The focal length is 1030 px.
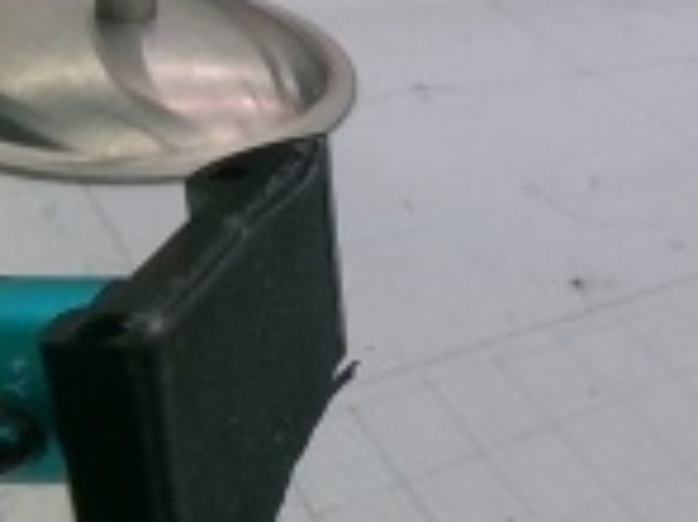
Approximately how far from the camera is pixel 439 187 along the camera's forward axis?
325mm

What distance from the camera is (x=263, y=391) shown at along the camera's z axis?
8.5 centimetres

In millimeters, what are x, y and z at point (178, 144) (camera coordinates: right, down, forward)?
(-49, -35, 325)

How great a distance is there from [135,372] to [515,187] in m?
0.270

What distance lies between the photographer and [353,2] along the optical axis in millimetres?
443

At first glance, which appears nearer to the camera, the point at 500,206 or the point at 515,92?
the point at 500,206

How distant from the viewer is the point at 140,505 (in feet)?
0.235

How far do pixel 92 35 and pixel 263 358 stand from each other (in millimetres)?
295

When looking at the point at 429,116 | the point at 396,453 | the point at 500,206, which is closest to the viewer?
the point at 396,453

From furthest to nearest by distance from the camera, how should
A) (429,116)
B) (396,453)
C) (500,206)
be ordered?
1. (429,116)
2. (500,206)
3. (396,453)

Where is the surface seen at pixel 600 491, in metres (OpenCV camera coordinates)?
(0.056, 0.051, 0.228)

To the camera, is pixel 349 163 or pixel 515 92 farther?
pixel 515 92

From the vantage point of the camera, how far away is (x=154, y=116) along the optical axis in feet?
1.094

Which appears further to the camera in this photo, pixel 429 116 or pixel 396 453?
pixel 429 116

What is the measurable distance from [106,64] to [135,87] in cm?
1.5

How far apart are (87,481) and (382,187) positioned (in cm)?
25.4

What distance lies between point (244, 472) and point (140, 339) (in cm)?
1.8

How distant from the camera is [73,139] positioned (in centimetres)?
32.1

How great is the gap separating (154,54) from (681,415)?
0.683 ft

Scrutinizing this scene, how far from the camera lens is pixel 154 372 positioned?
0.227 ft

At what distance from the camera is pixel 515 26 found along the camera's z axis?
0.440 metres

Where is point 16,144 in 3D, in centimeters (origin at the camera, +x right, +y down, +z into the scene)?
(-9.0, -3.4, 31.9)

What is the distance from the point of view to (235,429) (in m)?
0.080
